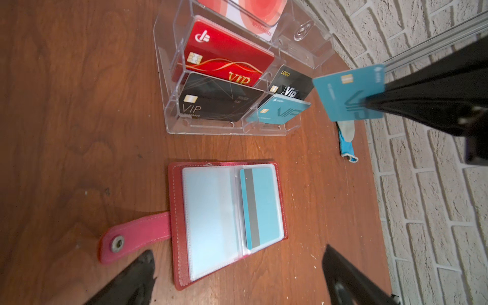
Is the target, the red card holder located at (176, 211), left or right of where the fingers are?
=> left
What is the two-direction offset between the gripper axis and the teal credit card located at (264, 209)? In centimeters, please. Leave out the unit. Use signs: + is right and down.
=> 3.3, 6.2
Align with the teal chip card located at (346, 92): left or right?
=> right
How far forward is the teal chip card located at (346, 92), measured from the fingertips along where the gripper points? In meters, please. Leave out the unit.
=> 0.121
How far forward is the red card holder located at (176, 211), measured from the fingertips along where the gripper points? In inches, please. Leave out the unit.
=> 2.2
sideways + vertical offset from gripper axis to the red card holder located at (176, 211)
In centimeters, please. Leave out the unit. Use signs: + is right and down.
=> -5.5, 2.0
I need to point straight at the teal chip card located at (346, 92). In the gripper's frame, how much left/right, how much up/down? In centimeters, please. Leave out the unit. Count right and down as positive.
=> 11.1, -6.7
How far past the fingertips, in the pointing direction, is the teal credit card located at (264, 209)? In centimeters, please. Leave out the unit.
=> 10.5
